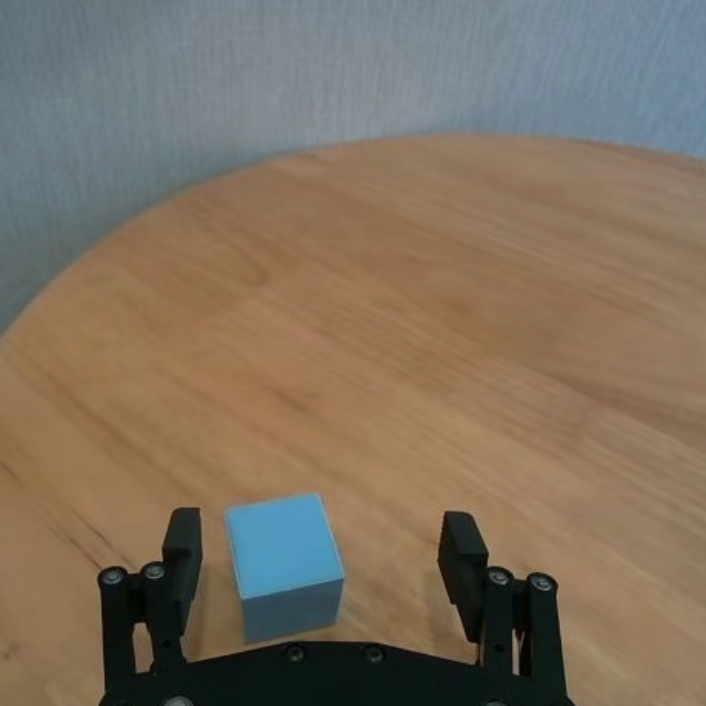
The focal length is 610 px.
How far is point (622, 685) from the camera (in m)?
0.177
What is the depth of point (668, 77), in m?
0.530
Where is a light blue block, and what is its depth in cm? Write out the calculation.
Position in the image: (285, 552)
Edge pixels: (275, 501), (299, 631)
Apparent span = sqrt((299 - 275)^2 + (631 - 501)^2) = 132 px
Physical span: about 4.1 cm
Depth = focal length * physical span / apparent span = 610 * 4.1 / 132 = 18.9 cm
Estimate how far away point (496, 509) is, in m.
0.222
